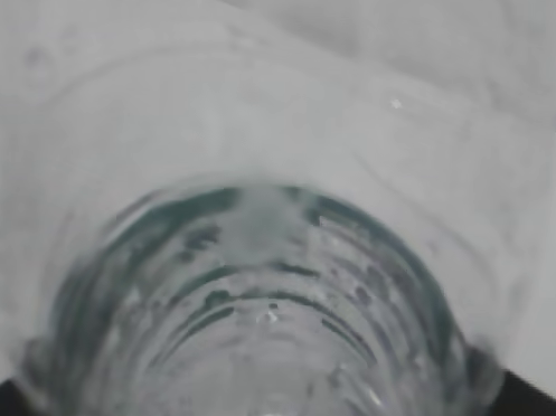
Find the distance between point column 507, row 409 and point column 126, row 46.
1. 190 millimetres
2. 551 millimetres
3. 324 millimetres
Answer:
3.
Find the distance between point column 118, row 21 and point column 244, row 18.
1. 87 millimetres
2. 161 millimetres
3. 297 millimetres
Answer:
1.
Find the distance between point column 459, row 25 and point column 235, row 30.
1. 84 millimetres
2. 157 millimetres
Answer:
2.
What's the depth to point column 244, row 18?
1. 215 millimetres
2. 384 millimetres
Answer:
2.
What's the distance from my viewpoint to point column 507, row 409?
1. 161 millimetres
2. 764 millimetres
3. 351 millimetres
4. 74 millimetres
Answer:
4.
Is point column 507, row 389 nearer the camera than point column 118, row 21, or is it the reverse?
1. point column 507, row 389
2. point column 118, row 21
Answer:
1.
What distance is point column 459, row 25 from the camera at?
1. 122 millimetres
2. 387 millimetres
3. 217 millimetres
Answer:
2.
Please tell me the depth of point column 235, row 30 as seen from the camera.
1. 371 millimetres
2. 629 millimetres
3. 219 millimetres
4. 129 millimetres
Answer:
1.
